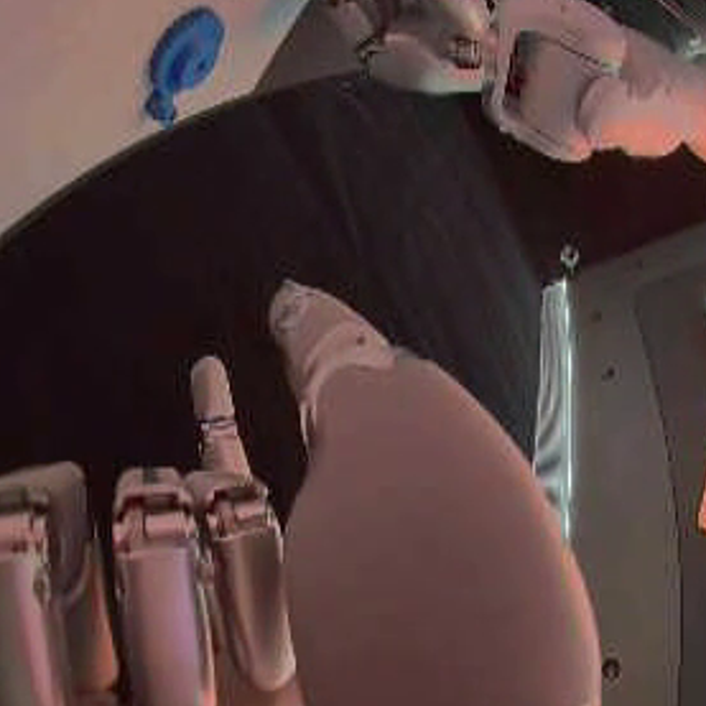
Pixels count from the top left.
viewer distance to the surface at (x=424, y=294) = 120 centimetres
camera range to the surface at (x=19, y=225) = 17 centimetres
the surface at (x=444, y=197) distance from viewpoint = 158 centimetres
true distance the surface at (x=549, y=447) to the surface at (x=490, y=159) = 176 centimetres
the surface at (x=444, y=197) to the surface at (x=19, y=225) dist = 164 centimetres
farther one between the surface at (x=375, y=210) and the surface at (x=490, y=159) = The surface at (x=490, y=159)
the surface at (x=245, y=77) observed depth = 32 centimetres
